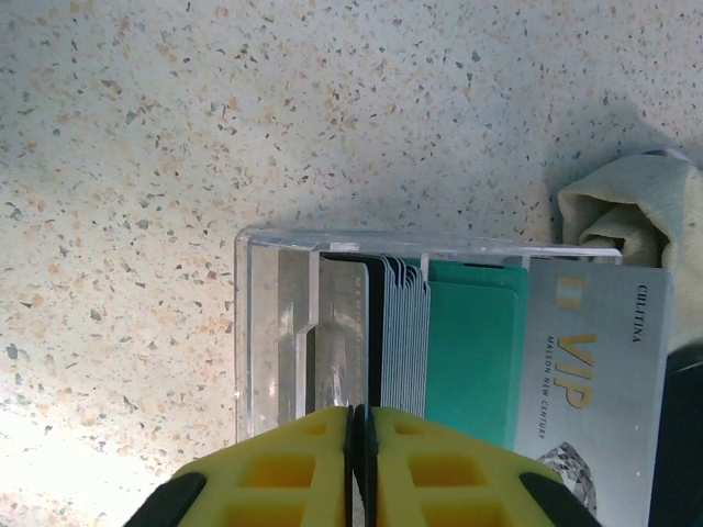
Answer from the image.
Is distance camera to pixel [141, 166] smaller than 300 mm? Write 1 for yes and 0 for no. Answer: 1
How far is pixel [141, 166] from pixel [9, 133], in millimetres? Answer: Somewhere around 38 mm.
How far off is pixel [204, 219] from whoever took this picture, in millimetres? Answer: 155 mm.
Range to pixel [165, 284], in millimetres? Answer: It's about 153 mm away.
